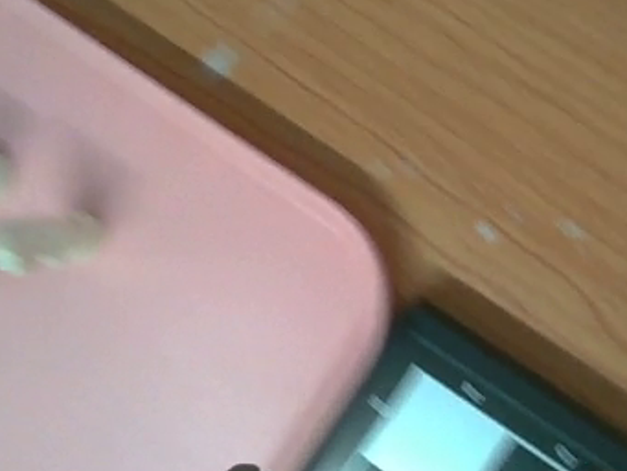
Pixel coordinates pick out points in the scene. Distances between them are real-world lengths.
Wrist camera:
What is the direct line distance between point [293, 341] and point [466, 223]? 67 mm
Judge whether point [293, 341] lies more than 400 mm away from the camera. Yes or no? No
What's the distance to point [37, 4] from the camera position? 239 mm
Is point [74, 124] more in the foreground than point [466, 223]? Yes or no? No
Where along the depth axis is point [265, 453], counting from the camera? 239 mm
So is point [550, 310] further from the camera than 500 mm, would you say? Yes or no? No
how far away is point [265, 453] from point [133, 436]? 49 mm
